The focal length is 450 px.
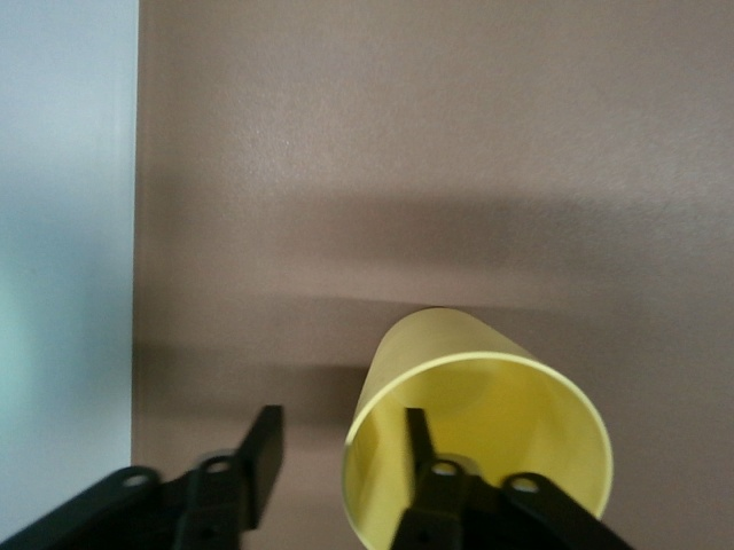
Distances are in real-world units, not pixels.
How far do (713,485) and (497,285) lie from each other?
5.83 inches

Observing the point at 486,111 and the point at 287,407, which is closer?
the point at 486,111

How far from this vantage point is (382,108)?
0.180m

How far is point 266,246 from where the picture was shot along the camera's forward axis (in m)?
0.192

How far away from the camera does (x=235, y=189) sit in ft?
0.615

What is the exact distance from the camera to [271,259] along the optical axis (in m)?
0.193

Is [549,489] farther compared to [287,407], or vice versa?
[287,407]

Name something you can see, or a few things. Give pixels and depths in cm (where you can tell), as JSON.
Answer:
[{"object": "clear bin", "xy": [63, 228]}, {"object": "cup", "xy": [482, 423], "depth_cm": 19.2}]

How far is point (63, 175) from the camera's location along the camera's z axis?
0.610ft

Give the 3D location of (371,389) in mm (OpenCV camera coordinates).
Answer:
(0, 33, 133)

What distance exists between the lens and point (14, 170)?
0.610ft

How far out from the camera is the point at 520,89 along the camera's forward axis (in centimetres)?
17.9

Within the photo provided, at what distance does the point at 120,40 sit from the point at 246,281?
10.8 centimetres

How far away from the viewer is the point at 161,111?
181 mm

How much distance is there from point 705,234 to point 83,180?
0.267 m

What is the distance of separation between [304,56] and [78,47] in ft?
0.296

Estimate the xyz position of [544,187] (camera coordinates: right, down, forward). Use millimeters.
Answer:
(73, -39, 186)
